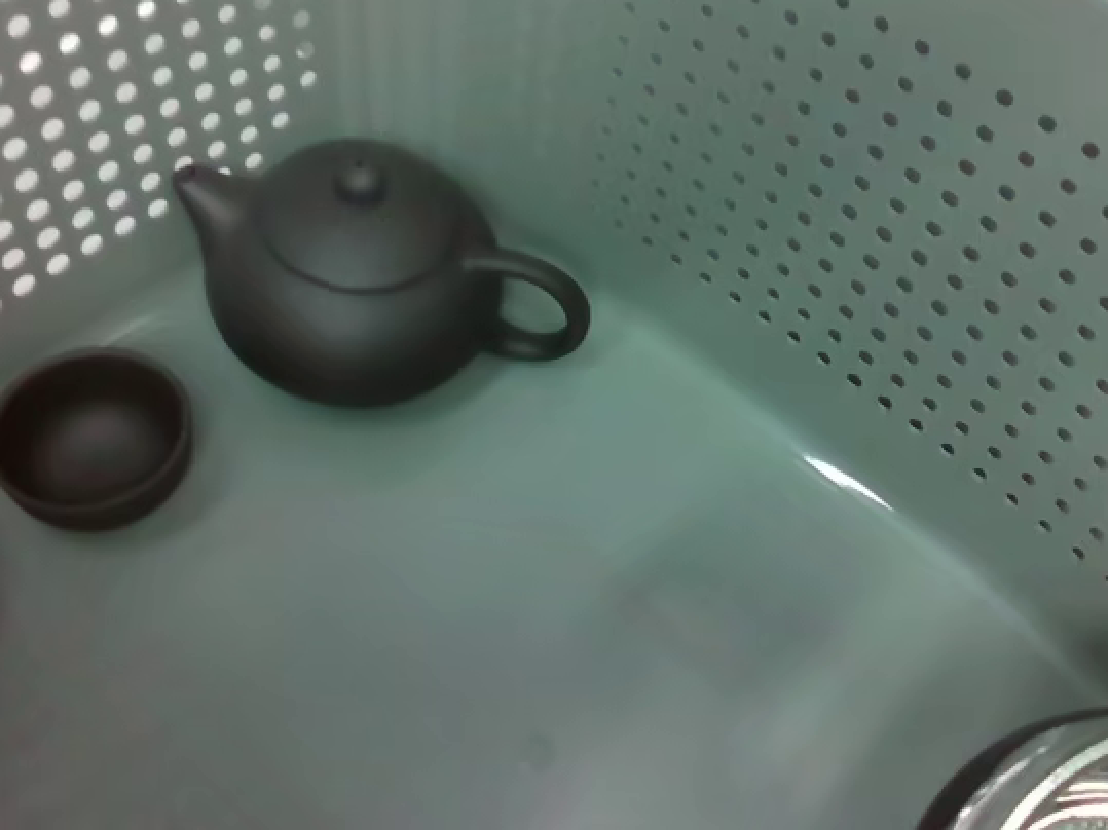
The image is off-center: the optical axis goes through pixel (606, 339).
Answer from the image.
**Report x, y, z in m for the round dark lid, relative to the camera, with axes x right, y up, z backward.**
(-0.067, 0.034, -0.330)

**Using a camera-centered coordinate system with x right, y up, z backward, where is the dark teapot, in m?**
(-0.065, 0.018, -0.325)

